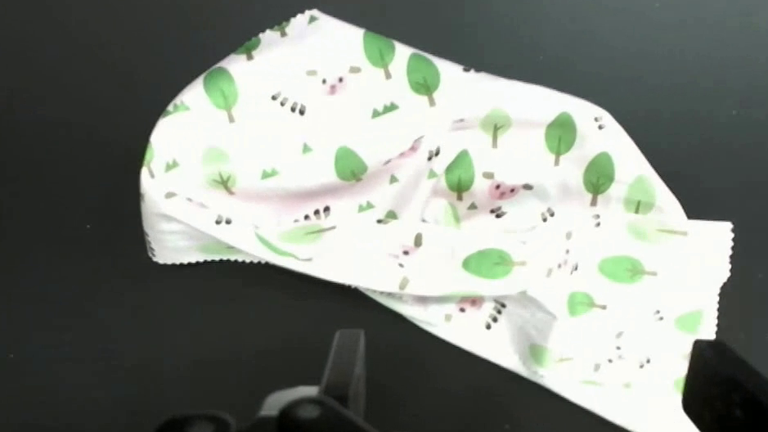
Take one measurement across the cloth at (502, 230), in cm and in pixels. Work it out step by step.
Actual size ≈ 24.0 cm
Opposite edges: (168, 105), (717, 311)
Apparent size = √((717 − 168)² + (311 − 105)²) = 586 px
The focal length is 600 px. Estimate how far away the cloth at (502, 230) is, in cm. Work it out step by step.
Depth = focal length × actual size / apparent size = 600 × 24.0 / 586 = 24.6 cm
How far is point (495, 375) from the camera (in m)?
0.279
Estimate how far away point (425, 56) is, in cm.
24.3
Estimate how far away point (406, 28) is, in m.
0.248
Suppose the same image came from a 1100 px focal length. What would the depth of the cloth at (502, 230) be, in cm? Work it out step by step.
Depth = focal length × actual size / apparent size = 1100 × 24.0 / 586 = 45.1 cm
